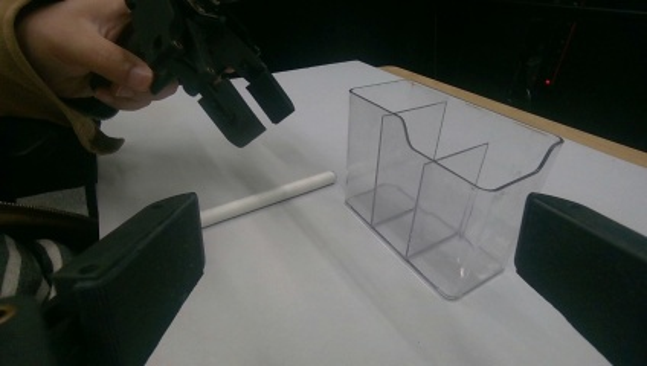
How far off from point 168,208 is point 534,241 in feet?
0.30

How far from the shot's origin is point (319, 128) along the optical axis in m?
0.43

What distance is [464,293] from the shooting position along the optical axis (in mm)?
209

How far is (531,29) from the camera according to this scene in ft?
6.29

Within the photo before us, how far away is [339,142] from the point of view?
0.40m

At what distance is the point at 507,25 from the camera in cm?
188.8

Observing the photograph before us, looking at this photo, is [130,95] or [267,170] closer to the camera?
[130,95]

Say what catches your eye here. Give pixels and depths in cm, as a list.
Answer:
- organizer (443,189): 18.2 cm
- pen (267,197): 28.4 cm

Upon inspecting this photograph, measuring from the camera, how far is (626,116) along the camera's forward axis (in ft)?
4.86

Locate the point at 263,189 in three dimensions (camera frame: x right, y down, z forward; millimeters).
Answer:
(-55, 5, 308)

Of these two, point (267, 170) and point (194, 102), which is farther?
point (194, 102)

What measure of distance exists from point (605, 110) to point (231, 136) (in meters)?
2.00

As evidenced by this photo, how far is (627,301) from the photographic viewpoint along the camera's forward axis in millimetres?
63

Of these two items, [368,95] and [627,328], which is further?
[368,95]

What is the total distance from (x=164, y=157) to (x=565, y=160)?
0.44 m

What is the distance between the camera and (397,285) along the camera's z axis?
8.62 inches

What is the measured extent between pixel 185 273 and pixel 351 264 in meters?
0.17

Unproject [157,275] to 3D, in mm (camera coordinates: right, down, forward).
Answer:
(-34, 19, 68)
